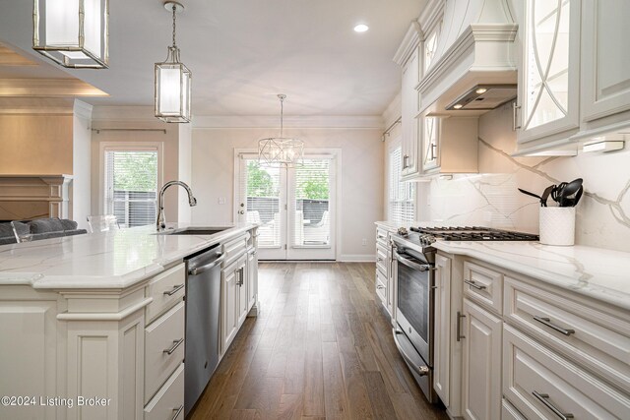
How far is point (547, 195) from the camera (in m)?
1.785
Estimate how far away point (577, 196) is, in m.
1.672
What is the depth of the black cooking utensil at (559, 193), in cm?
174.9
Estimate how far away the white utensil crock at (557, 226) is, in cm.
164.6
